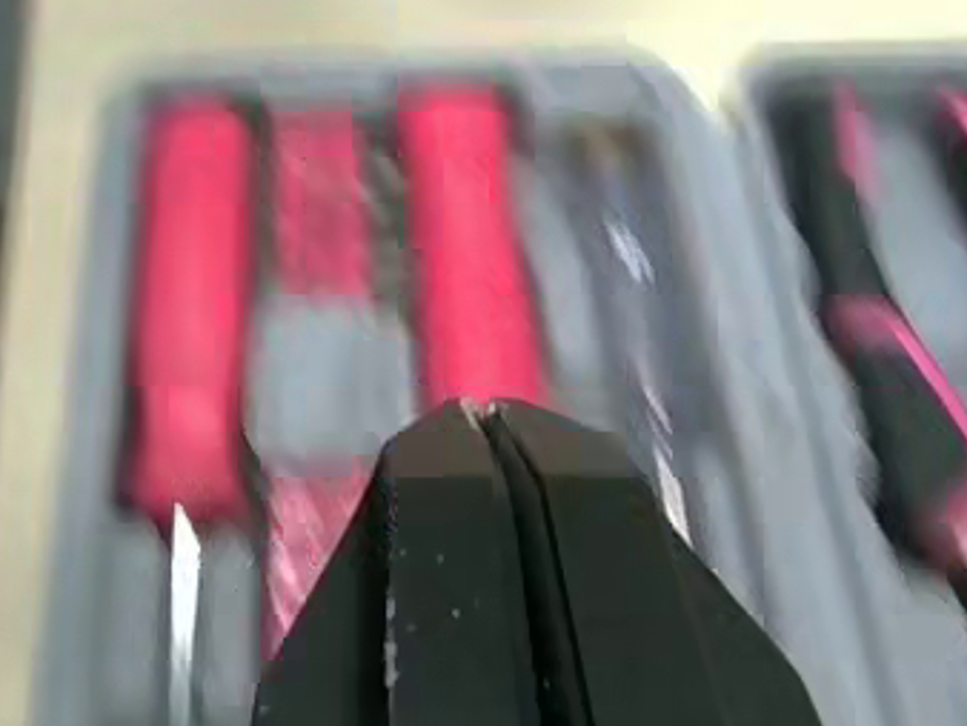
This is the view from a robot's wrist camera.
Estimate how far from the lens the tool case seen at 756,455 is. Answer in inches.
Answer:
7.2 in.
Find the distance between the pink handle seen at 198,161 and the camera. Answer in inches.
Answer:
8.7 in.
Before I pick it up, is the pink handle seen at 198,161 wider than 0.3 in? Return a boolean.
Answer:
True
